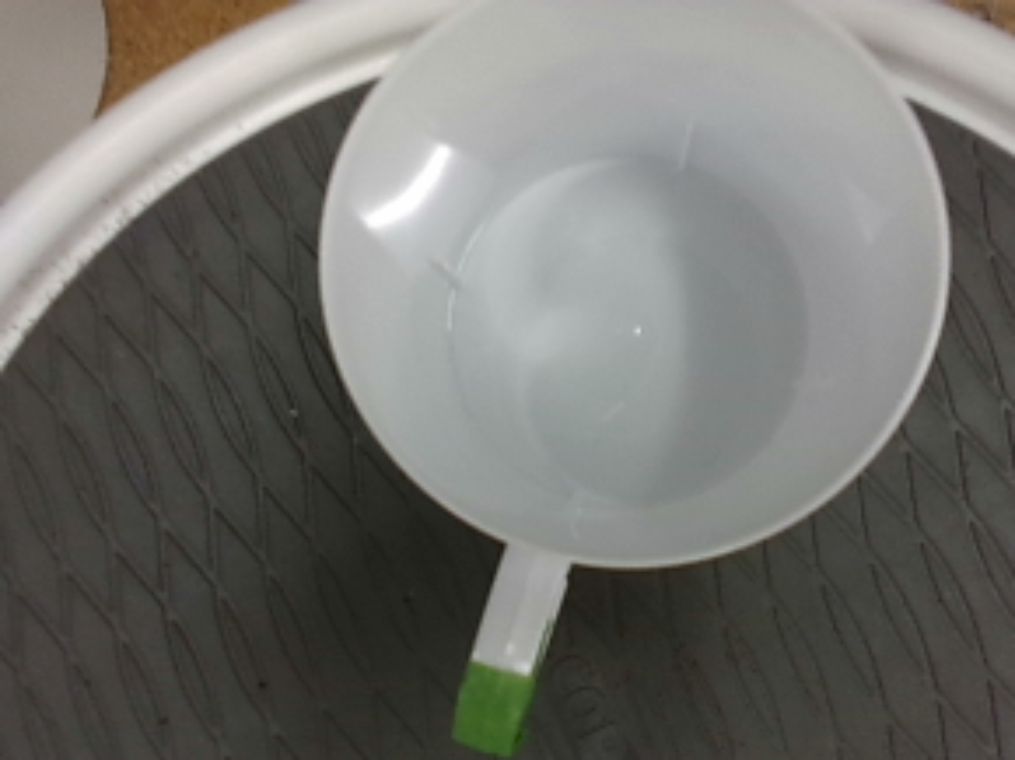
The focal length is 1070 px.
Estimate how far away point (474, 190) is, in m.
0.179
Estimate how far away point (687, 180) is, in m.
0.193
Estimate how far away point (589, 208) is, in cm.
19.7
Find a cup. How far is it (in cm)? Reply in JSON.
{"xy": [635, 239], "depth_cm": 19.7}
